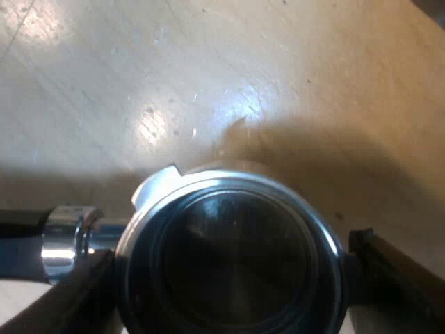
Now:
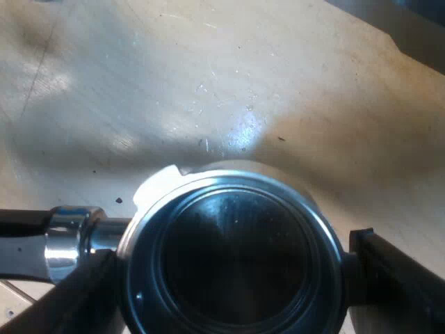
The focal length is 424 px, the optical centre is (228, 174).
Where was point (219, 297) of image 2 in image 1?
moved
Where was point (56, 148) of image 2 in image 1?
[21, 161]
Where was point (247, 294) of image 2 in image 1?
moved
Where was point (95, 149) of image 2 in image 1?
[76, 173]
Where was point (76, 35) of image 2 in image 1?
[73, 12]
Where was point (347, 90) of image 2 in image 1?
out of view
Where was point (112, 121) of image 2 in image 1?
[107, 141]
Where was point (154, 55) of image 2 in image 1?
[181, 64]
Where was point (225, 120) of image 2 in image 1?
hidden
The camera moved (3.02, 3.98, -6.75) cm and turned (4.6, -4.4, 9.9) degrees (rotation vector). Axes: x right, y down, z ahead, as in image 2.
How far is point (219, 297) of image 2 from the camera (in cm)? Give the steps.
Same point in image 1: it moved, so can't triangulate
Depth ≈ 12.2 cm
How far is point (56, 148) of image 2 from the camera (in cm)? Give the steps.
Same point in image 1: (21, 161)
Lens distortion: small
Corrected for the turn = (21, 161) rotated by (-4.6, 4.4, -9.9) degrees = (63, 227)
Shift in y = 227 − 148 = 79 px
Pixels from centre = 227 − 174 = 53 px
Depth = (focal length × move down − pixels from centre × move ahead) ÷ shift = (424 × 3.98 − 53 × (-6.75)) ÷ 79 = (1687.52 − (-357.75)) ÷ 79 = 2045.27 ÷ 79 = 25.9 cm
